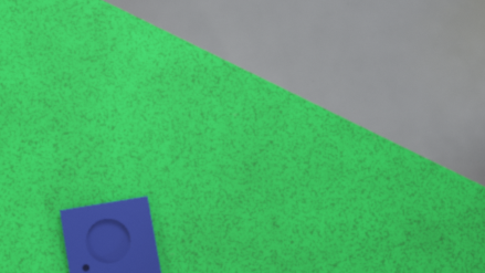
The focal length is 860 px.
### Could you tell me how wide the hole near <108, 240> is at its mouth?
4.4 cm

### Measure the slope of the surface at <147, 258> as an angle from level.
0°

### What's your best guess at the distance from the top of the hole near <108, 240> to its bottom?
0.5 cm

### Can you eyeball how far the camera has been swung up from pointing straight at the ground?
17°

